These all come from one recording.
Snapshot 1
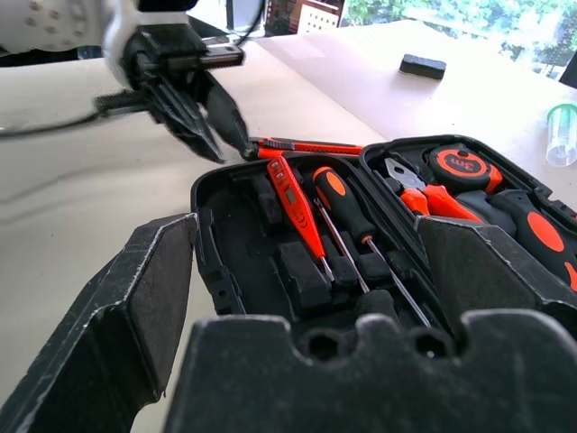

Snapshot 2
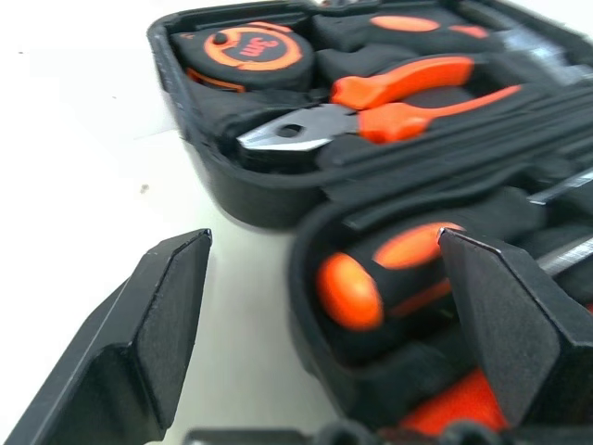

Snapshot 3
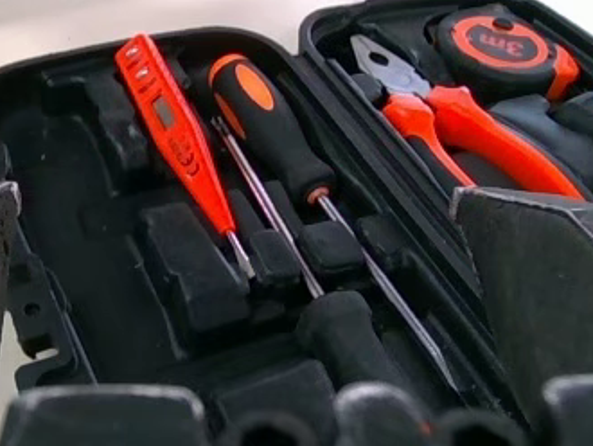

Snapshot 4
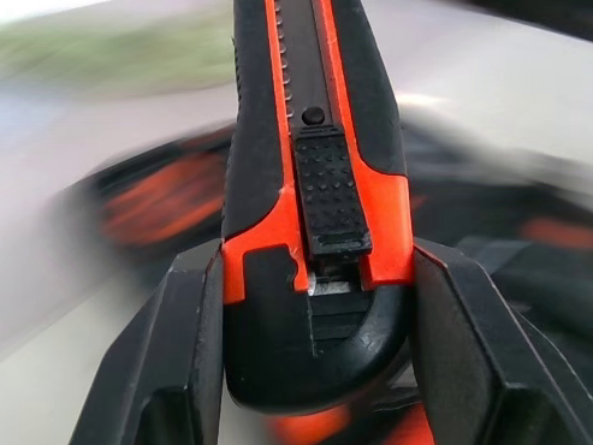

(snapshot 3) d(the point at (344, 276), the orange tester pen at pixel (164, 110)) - 3.6 inches
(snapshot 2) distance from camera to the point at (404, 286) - 3.9 inches
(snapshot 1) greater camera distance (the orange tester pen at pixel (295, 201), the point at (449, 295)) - the orange tester pen at pixel (295, 201)
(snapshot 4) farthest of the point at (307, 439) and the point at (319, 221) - the point at (307, 439)
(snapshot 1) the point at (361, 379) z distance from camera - 1.8 inches
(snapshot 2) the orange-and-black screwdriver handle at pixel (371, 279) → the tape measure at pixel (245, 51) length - 4.9 inches
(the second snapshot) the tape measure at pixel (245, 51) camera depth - 6.6 inches
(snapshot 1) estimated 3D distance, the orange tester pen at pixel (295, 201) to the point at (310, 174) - 2.0 inches
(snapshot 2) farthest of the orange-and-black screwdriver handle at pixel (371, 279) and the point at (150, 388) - the orange-and-black screwdriver handle at pixel (371, 279)
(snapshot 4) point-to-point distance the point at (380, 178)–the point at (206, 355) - 2.0 inches
